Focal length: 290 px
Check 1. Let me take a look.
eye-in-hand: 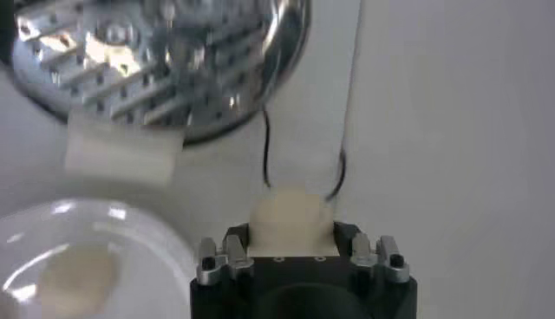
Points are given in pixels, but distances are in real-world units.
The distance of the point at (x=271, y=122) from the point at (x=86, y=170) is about 32.1 centimeters.
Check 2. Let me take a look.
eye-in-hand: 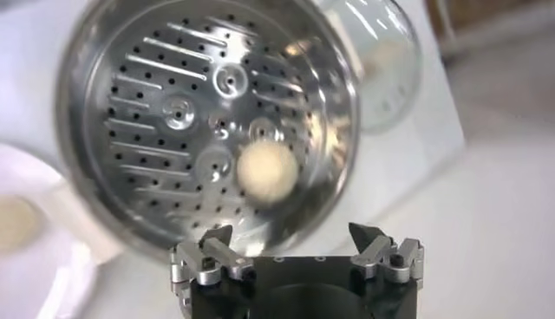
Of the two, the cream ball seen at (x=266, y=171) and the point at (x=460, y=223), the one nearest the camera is the cream ball seen at (x=266, y=171).
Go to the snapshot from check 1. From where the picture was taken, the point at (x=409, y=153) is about 60.3 centimeters away.
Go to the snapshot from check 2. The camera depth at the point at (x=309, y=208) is 33.7 centimeters.
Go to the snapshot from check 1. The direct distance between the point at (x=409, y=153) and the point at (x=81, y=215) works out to 58.8 centimeters.
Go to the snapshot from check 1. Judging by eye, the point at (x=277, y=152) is 49.7 centimeters from the camera.
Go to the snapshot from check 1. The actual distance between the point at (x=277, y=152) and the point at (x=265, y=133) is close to 4.0 centimeters.
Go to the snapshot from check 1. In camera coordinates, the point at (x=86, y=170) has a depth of 22.3 centimeters.
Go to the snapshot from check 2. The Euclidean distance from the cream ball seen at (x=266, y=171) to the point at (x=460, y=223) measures 39.4 centimeters.
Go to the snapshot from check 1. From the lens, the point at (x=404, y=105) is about 61.9 centimeters away.
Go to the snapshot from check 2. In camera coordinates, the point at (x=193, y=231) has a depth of 34.2 centimeters.
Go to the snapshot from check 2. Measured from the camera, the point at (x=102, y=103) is 29.3 centimeters away.
